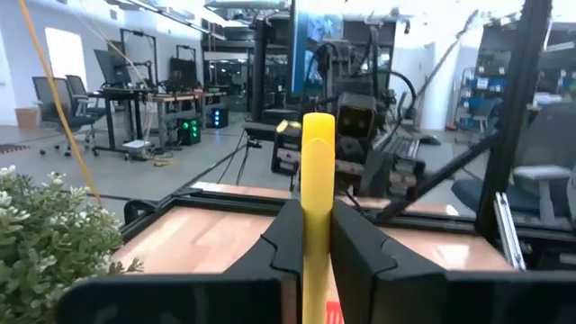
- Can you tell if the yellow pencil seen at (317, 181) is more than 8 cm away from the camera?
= Yes
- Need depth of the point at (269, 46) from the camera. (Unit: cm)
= 121
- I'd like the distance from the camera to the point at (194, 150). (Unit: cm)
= 459
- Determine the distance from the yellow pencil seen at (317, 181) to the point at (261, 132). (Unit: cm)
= 107
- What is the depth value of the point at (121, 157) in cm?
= 399
